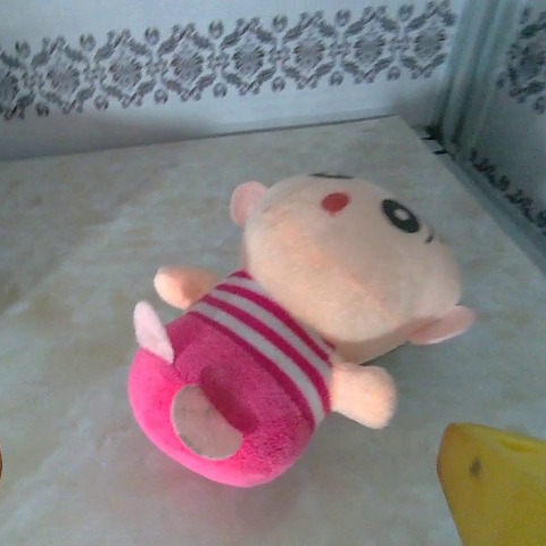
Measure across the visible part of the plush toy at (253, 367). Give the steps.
Physical span ~ 16.3 cm
Opposite edges: (170, 457), (405, 205)
Span in pixels = sqrt((405 - 170)**2 + (457 - 205)**2) = 345 px
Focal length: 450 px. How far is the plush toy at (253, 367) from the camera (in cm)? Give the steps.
Distance from the camera = focal length * physical span / span in pixels = 450 * 16.3 / 345 = 21.3 cm
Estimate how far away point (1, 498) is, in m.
0.216
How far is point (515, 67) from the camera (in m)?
0.406
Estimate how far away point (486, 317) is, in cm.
27.7
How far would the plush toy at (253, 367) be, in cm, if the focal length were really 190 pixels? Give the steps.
Distance from the camera = focal length * physical span / span in pixels = 190 * 16.3 / 345 = 9.0 cm
